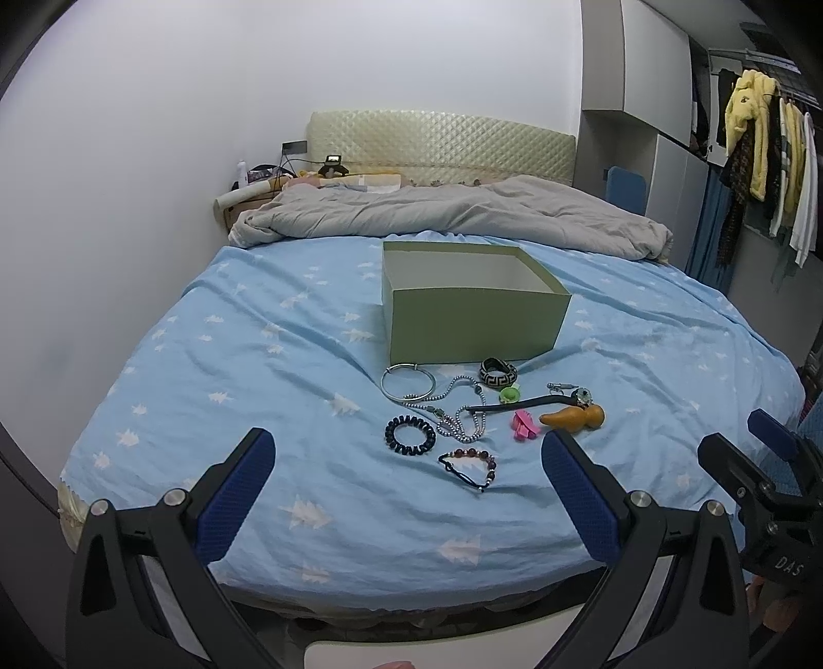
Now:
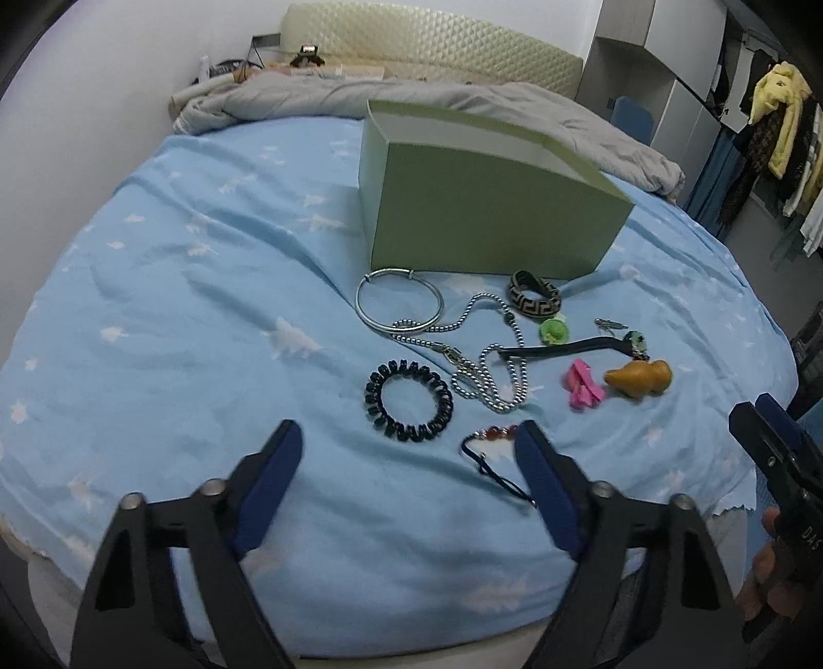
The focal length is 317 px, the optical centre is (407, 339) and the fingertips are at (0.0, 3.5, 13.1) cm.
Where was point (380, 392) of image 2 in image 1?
[393, 431]
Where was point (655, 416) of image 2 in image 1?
[584, 443]
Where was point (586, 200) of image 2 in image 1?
[538, 303]
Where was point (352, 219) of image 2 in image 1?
[378, 331]
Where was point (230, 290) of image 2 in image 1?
[301, 376]
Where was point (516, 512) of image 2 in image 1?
[471, 495]
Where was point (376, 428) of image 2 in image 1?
[390, 448]
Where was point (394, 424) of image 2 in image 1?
[400, 446]
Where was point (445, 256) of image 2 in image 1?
[437, 353]
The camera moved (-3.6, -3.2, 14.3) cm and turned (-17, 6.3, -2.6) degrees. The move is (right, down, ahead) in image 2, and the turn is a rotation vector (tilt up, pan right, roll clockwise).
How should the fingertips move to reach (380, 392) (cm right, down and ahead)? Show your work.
Same point in image 1: (393, 431)
Lens distortion: too large to triangulate
Estimated depth ~ 18.0 cm
Right of the camera = (x - centre x) * depth / focal length = (380 - 407) * 18.0 / 317 = -1.5 cm
Down from the camera = (y - centre y) * depth / focal length = (392 - 339) * 18.0 / 317 = 3.0 cm
Offset = (right, down, depth) - fingertips = (-1.5, 3.0, 18.0) - (0.0, 3.5, 13.1) = (-1.5, -0.5, 4.9) cm
Would closing now pinch that exact spot? no
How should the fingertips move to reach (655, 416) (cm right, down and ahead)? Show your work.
Same point in image 1: (584, 443)
Lens distortion: too large to triangulate
Estimated depth ~ 18.4 cm
Right of the camera ~ 19.2 cm
Down from the camera ~ 6.0 cm
Offset = (right, down, depth) - fingertips = (19.2, 6.0, 18.4) - (0.0, 3.5, 13.1) = (19.2, 2.5, 5.3) cm
Would closing now pinch that exact spot? no
